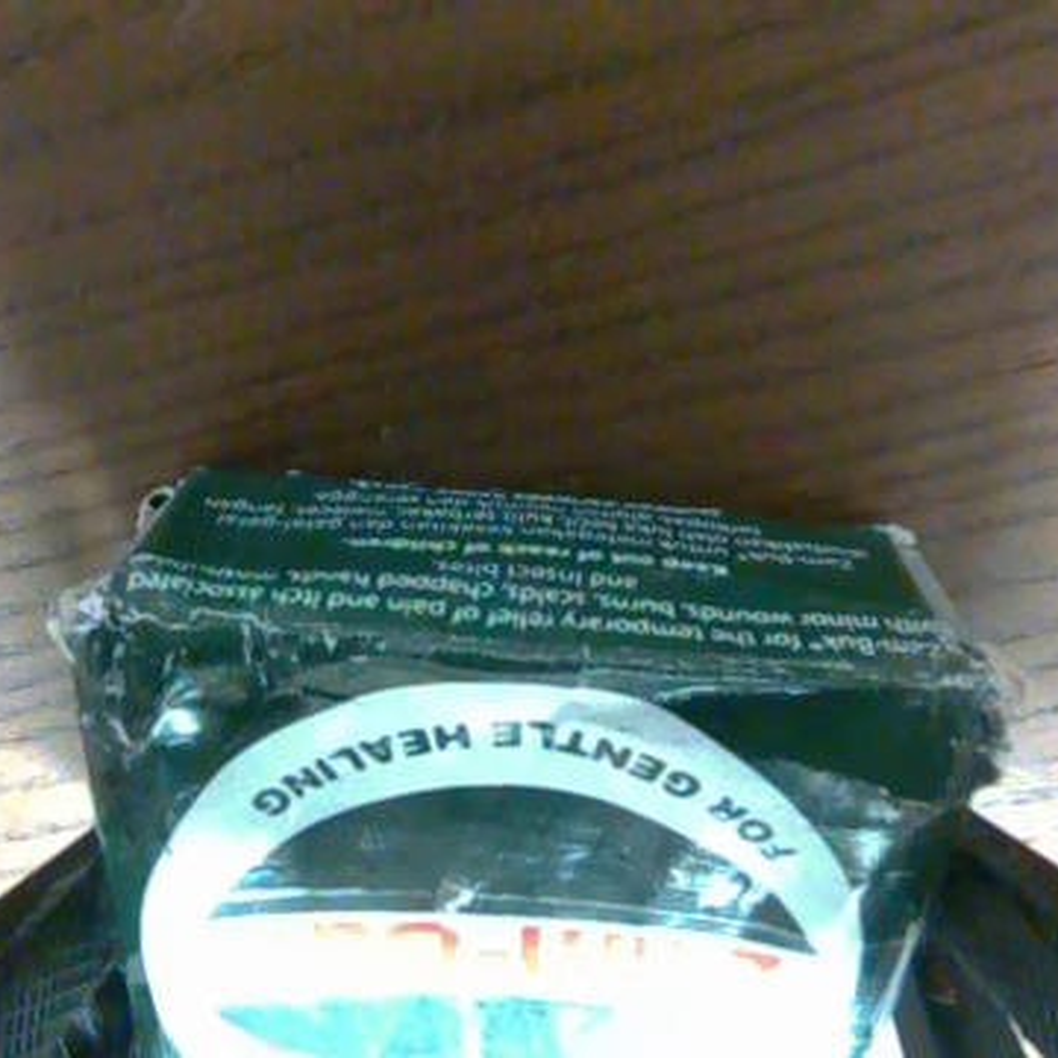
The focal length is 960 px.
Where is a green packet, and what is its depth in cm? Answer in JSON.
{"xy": [539, 750], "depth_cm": 6.3}
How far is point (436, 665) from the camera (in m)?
0.062
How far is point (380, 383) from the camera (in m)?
0.080
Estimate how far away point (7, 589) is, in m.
0.089
